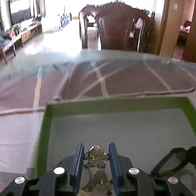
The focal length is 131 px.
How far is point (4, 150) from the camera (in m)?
0.22
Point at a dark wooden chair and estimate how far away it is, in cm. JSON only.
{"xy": [116, 27], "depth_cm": 68.9}
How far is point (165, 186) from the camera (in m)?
0.06
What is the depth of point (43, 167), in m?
0.16
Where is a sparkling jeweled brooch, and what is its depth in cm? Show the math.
Location: (97, 156)
Endpoints: (96, 145), (96, 167)
Apparent span = 167 − 145 = 22 px
Actual span ≈ 2.2 cm
Depth = focal length × actual span ÷ apparent span = 131 × 2.2 ÷ 22 = 13.1 cm
